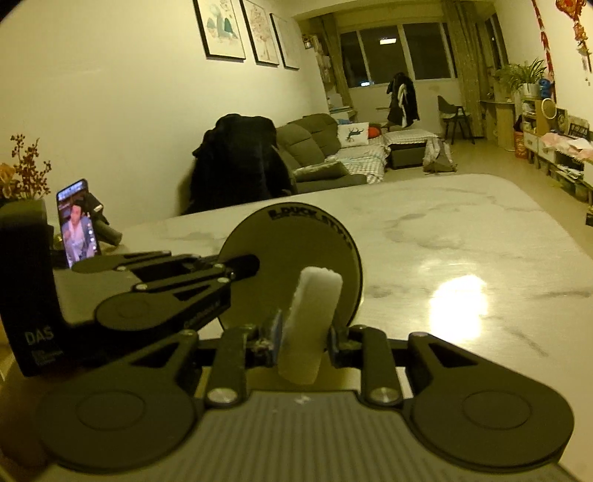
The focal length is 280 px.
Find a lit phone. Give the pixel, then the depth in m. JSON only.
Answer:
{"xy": [78, 222], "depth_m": 0.344}

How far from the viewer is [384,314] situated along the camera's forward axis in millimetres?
226

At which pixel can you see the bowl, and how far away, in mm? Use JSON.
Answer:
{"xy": [297, 244], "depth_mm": 157}

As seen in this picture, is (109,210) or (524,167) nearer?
(109,210)

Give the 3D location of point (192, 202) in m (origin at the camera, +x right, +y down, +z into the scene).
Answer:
(-0.509, -0.207, 1.171)

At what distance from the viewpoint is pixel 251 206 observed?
1.895ft

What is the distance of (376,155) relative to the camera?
223.8 centimetres

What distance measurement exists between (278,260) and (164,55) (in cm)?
146.5

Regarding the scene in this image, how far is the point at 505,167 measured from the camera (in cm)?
229.1

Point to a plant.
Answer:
[22, 174]

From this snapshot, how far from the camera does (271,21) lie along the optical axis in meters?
2.085

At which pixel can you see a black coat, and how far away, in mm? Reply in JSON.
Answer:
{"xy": [241, 163], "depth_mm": 1086}

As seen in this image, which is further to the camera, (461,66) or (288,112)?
(461,66)

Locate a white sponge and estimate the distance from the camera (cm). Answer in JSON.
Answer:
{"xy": [311, 315], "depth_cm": 10.6}

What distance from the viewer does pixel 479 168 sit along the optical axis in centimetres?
240.6

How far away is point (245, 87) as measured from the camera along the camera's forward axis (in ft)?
5.708

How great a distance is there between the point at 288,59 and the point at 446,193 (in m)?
2.841

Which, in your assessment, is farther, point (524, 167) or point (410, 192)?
point (524, 167)

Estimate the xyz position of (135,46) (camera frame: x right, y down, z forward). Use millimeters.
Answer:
(-772, -916, 821)

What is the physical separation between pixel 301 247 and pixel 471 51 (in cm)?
471.8

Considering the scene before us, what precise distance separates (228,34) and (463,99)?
11.738ft

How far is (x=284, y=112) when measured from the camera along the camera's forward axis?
2.347 meters
